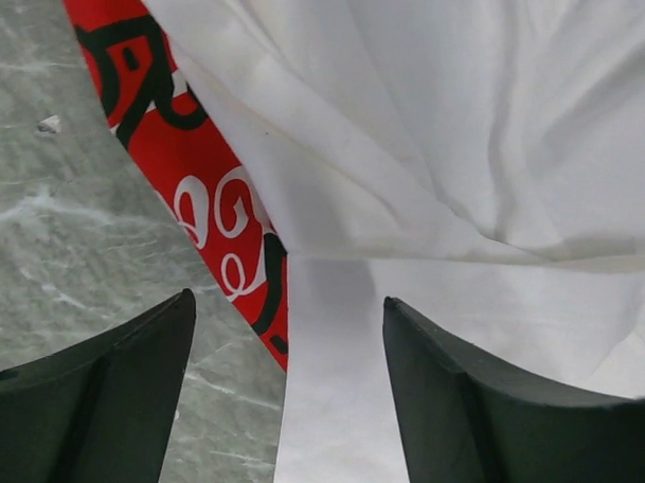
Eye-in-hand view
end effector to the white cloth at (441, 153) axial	3.2 in
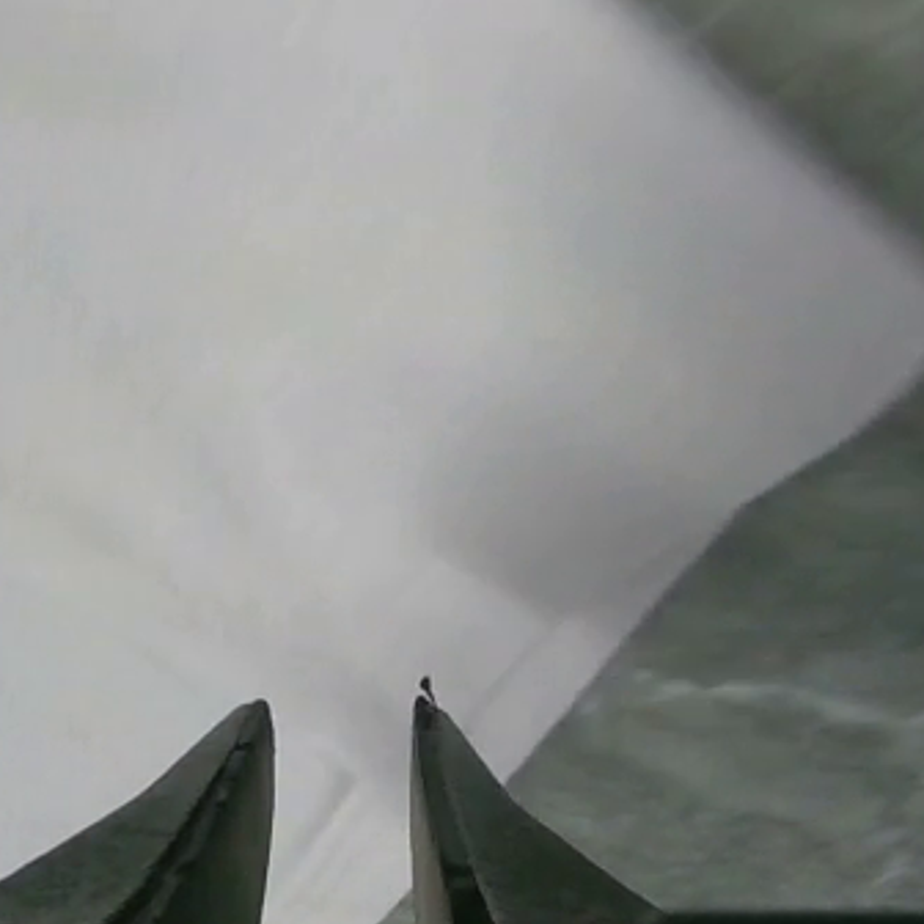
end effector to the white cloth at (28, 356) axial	2.6 in
